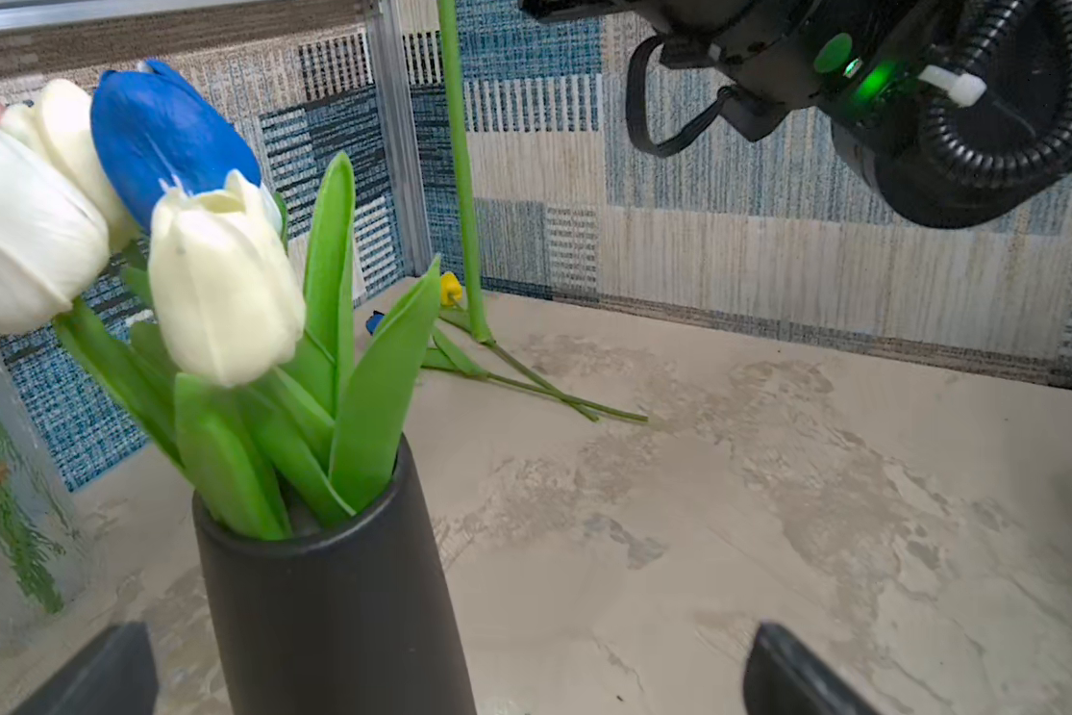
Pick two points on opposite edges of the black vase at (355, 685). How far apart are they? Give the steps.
Physical span ≈ 7.8 cm
Opposite edges: (234, 714), (464, 659)
Span in pixels = sqrt((464 - 234)^2 + (714 - 659)^2) = 236 px
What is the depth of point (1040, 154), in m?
0.226
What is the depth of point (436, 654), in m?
0.217
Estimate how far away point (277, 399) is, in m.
0.177
